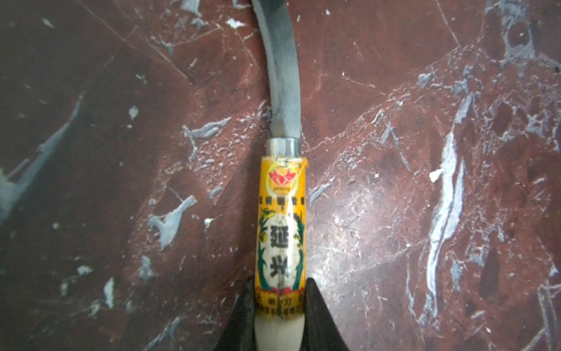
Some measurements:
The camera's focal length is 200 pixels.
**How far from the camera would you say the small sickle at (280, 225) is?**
~7.1 centimetres

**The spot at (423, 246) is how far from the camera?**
~11.6 centimetres

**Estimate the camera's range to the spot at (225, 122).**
~10.0 centimetres

